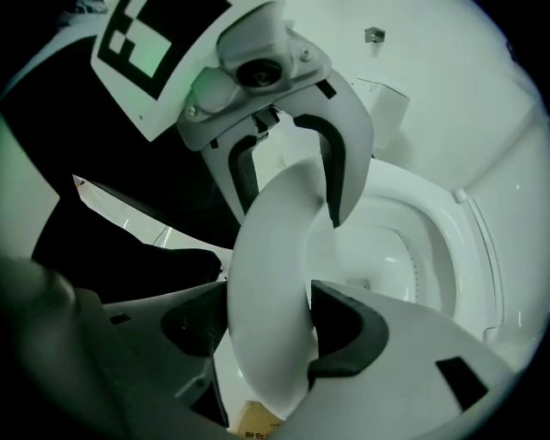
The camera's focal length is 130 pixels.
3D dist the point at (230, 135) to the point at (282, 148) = 0.852 meters.
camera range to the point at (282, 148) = 0.815 meters.
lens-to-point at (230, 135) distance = 0.075 meters.
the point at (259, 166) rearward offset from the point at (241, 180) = 0.797 meters.
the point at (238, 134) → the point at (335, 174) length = 0.068 meters.
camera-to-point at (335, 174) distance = 0.079 meters.
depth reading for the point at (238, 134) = 0.074 meters.
